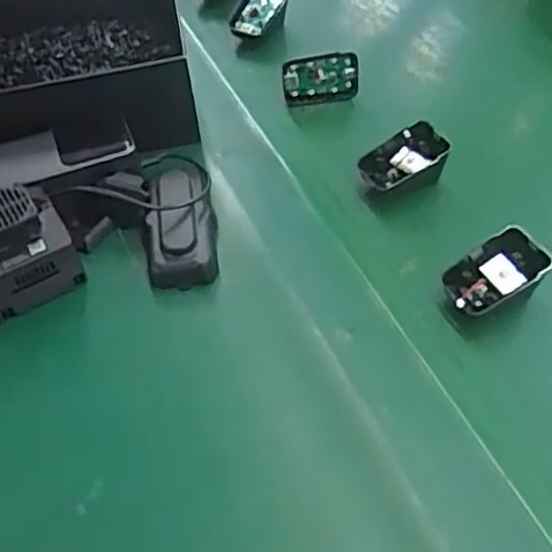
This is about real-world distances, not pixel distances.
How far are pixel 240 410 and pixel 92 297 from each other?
0.145m

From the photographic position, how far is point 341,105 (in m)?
0.658

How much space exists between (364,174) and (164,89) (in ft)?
0.573

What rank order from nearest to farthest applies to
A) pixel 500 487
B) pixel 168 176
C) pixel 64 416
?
1. pixel 500 487
2. pixel 64 416
3. pixel 168 176

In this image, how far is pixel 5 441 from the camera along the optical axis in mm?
455

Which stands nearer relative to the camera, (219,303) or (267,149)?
(219,303)

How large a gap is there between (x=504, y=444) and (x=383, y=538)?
94mm

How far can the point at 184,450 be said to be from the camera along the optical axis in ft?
1.472

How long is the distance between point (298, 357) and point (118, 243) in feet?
0.587

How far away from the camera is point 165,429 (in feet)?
1.496

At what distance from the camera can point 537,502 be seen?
416 millimetres

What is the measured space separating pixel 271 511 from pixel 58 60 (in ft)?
1.431

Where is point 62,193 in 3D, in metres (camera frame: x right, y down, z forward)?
(-0.157, -0.061, 0.528)

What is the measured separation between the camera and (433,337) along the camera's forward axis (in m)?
0.490

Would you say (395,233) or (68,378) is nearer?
(68,378)

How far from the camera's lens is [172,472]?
0.439 metres

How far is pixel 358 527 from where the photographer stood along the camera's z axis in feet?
1.367

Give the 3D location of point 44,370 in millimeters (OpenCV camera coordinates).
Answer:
(-157, 64, 490)

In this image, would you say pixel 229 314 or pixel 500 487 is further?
pixel 229 314

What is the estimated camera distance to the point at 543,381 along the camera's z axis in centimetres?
46.8

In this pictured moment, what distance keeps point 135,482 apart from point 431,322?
0.728 feet

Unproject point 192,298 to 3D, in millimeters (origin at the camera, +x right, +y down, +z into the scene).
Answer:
(-60, 16, 516)

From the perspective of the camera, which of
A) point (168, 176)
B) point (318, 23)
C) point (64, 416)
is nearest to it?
point (64, 416)
